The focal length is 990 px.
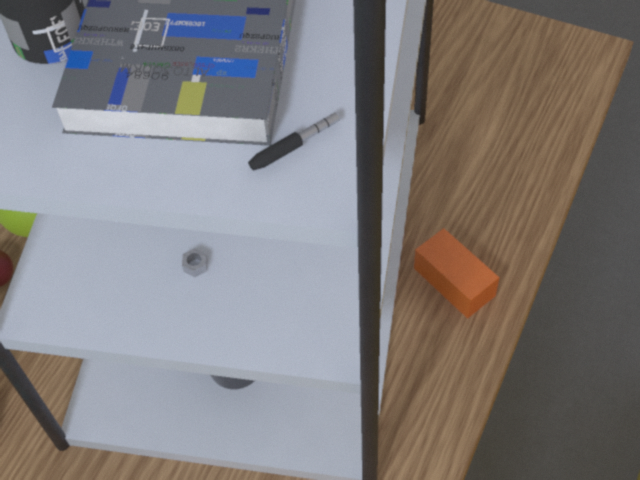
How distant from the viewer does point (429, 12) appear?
102.1 cm

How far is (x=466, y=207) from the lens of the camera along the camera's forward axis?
1.101m

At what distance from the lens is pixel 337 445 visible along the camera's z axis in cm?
93.7

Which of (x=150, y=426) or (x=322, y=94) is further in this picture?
(x=150, y=426)

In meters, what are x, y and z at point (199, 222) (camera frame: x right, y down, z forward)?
(-0.072, -0.010, 0.592)

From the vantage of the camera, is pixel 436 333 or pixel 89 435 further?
pixel 436 333

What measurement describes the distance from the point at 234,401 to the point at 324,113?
42.4cm

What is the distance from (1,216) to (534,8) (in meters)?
1.703

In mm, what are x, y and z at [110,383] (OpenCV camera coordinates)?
(-207, 142, 982)

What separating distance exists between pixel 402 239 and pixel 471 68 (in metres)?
0.277

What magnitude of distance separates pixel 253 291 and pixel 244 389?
0.682 ft

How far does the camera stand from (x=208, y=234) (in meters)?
0.826

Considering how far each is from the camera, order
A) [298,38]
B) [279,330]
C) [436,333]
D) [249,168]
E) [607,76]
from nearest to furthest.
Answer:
[249,168] < [298,38] < [279,330] < [436,333] < [607,76]

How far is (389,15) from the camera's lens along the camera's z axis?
2.198ft

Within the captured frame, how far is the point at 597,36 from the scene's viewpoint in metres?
1.235

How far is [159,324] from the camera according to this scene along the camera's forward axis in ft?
2.563

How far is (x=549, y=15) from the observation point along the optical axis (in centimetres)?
240.8
